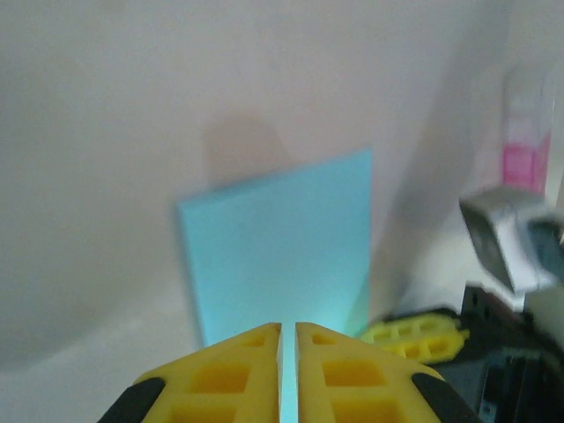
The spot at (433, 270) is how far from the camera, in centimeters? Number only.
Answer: 24.2
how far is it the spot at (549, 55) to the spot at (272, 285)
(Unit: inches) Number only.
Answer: 13.7
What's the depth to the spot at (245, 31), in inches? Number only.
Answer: 4.1
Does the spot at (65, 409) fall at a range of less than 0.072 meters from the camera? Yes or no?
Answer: No
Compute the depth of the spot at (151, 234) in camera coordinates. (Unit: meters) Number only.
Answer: 0.100
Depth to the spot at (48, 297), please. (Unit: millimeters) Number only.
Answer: 85
